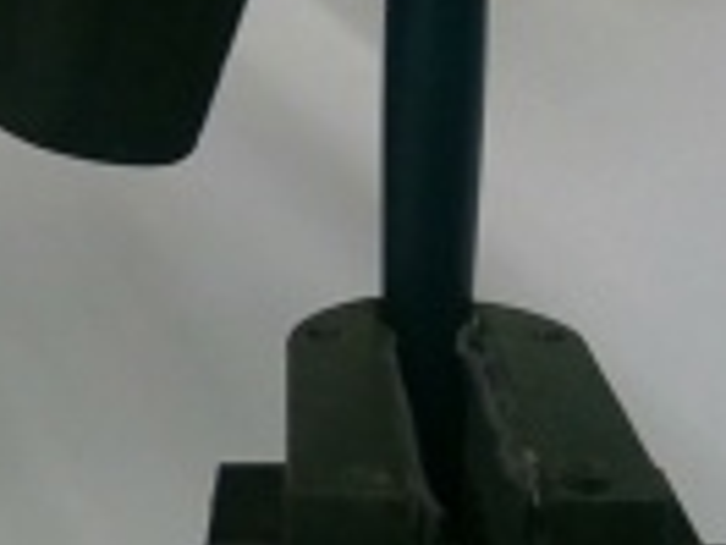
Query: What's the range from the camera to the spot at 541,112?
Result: 27.5cm
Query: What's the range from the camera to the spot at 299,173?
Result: 26.4cm
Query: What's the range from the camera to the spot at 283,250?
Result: 24.6cm
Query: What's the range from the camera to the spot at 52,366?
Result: 22.6cm
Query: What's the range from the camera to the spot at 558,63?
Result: 28.8cm
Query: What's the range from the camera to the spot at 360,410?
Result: 7.8cm
